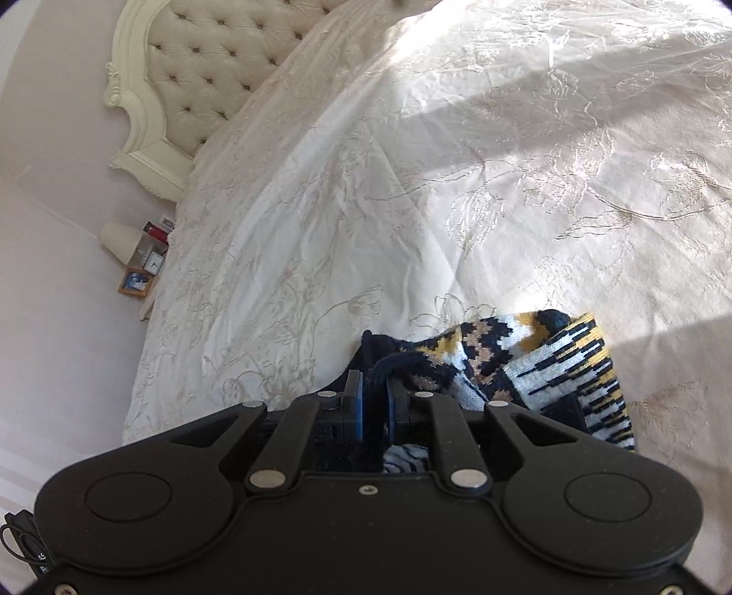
Looking through the camera, point (427, 312) is about 251mm away.
Looking through the camera, point (258, 299) is about 438mm away.
Looking through the camera, point (640, 319) is about 143mm away.
Looking through the camera, point (99, 445) is about 992mm away.
Looking through the camera, point (292, 273) is about 406mm away.
Looking through the camera, point (215, 344) is about 463mm away.
The z-distance from the camera to point (589, 138) is 196mm.
